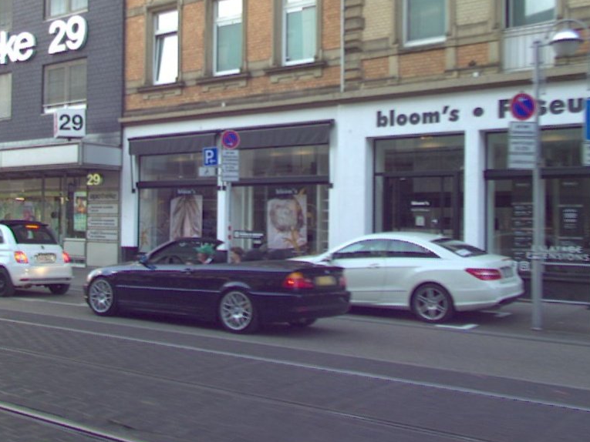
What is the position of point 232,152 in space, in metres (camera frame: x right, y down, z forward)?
(-1.44, -1.53, 17.37)

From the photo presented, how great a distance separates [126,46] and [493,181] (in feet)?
37.6

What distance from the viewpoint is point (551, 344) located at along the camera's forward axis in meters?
10.8

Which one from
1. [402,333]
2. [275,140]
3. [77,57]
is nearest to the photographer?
[402,333]

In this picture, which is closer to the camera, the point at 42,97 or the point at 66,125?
the point at 66,125

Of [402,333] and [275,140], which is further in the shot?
[275,140]

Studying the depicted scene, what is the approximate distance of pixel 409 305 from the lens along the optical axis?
12.9m

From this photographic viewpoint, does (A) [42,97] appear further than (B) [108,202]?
Yes

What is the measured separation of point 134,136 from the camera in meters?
22.1

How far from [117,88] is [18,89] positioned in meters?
4.96

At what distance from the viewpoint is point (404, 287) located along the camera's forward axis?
510 inches

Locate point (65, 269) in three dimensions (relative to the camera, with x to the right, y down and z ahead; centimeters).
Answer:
(-471, 97, 1534)

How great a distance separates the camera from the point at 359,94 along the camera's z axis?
57.7ft

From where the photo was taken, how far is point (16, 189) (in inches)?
1014

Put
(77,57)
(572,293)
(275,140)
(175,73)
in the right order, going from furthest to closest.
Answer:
(77,57) > (175,73) > (275,140) > (572,293)

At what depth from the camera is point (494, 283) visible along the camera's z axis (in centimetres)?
1236

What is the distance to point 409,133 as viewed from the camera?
17190 mm

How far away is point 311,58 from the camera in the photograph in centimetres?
1900

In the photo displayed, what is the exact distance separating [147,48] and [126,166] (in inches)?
135

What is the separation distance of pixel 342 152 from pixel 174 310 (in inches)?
319

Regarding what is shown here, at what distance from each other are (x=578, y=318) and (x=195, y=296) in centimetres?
634

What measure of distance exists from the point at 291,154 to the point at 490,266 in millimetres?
8428

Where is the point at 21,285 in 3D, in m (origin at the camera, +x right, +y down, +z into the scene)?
(-5.35, 1.23, 14.53)
